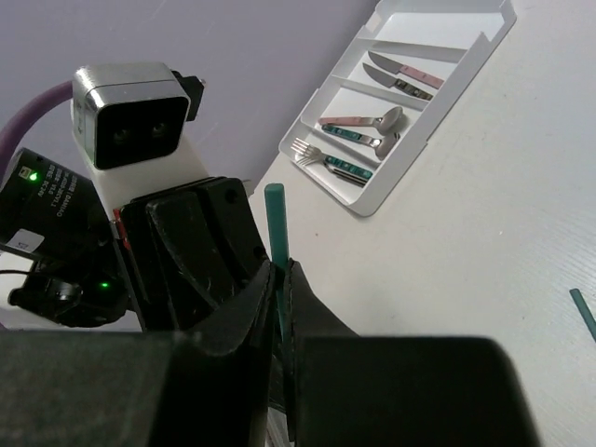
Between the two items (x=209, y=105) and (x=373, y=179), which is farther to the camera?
(x=209, y=105)

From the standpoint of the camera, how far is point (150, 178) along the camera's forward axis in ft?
0.608

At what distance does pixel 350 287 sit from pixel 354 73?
413 mm

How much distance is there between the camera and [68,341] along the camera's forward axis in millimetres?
33

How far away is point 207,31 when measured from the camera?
2.147 feet

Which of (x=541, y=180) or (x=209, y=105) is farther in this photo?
(x=209, y=105)

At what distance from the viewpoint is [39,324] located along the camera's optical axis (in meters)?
0.287

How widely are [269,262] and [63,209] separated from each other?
0.144m

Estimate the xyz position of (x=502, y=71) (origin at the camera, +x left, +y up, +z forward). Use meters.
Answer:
(-0.257, 0.199, 0.455)

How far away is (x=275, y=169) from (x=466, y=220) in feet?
1.424

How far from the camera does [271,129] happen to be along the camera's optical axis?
2.597ft

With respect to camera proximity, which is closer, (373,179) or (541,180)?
(541,180)

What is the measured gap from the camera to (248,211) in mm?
190

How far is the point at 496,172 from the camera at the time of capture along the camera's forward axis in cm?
40.9

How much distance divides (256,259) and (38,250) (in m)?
0.136

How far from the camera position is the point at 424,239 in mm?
443

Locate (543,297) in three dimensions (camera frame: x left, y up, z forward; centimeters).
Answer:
(-22.4, -6.3, 33.0)

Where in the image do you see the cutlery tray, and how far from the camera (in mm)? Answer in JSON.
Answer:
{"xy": [447, 23], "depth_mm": 552}
